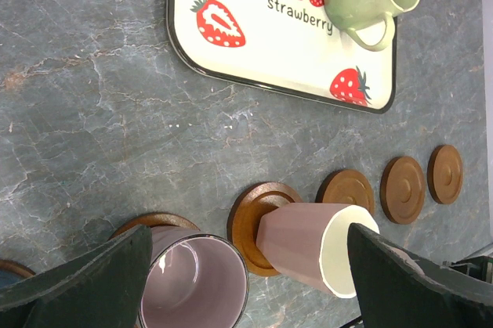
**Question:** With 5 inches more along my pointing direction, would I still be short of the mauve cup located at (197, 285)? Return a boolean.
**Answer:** False

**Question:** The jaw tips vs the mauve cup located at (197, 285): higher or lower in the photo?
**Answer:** Higher

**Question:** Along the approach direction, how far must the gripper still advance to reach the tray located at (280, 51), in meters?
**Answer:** 0.299

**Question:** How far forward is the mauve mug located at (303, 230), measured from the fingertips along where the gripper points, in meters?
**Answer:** 0.083

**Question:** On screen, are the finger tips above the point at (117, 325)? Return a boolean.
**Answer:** True

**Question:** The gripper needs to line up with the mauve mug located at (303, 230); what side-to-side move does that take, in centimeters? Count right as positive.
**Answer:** +4.8

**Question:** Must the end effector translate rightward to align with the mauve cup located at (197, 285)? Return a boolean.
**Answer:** False

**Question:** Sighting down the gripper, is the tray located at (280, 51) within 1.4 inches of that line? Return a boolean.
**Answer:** False

